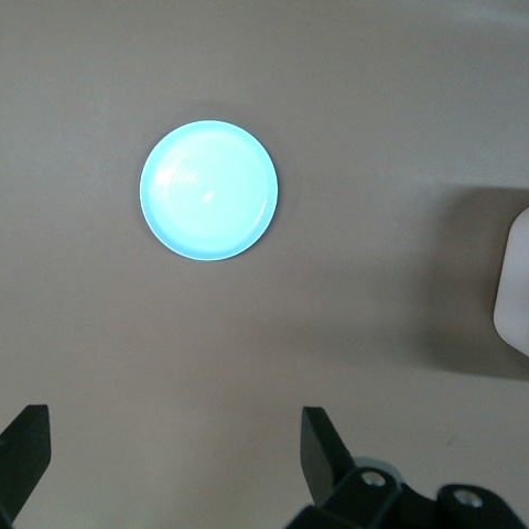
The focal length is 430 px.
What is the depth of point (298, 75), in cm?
56.0
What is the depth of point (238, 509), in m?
0.652
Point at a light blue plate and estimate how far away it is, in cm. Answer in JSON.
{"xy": [209, 175], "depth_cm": 58.5}
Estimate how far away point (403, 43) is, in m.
0.544
